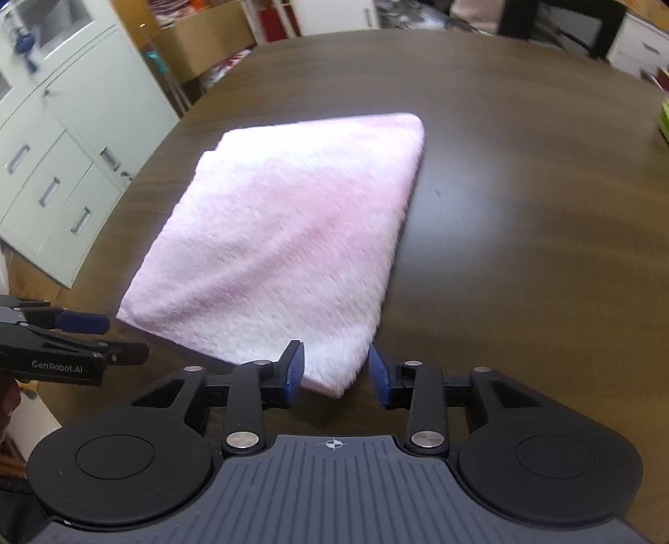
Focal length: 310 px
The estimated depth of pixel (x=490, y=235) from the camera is 212 mm.
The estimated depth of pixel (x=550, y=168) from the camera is 227 mm.
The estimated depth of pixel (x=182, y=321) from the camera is 233 mm.
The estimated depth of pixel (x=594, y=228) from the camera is 191 mm.
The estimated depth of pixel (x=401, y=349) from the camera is 190 mm.
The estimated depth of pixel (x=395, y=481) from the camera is 45 mm.
